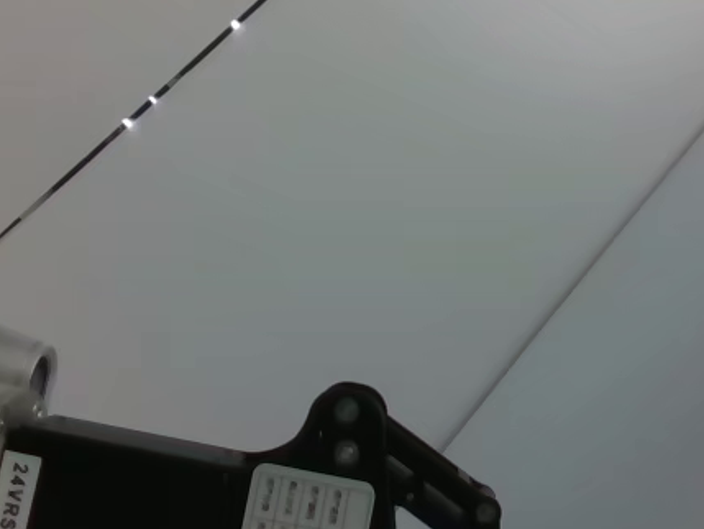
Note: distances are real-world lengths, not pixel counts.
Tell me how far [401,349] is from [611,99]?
291 mm

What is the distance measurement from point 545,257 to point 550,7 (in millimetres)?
212

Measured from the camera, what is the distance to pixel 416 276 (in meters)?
0.803

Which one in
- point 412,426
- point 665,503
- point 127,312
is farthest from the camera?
point 412,426

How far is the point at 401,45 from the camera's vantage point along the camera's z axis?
78.2cm

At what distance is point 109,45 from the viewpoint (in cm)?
69.9

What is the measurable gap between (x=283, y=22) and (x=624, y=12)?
1.033 ft

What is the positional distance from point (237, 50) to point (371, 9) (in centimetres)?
11.4

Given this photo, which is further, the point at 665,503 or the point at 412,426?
the point at 412,426

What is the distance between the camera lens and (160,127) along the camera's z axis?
71.7cm

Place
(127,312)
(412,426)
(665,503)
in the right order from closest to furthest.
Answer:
(665,503), (127,312), (412,426)

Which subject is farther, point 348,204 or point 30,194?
point 348,204

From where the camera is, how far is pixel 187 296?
735mm

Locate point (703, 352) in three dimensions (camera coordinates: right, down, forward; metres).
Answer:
(0.250, 0.063, 0.698)

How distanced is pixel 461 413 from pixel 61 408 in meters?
0.317

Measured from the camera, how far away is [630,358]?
0.746 m

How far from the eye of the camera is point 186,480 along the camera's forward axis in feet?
0.853

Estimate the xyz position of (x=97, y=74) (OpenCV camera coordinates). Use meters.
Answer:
(-0.174, -0.131, 0.697)

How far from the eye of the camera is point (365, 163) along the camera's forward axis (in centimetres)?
77.9

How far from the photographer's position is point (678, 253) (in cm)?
80.0

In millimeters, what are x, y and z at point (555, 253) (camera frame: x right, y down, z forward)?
(176, -9, 852)

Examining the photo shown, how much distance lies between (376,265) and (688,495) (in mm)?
294

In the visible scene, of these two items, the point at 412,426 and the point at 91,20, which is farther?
the point at 412,426
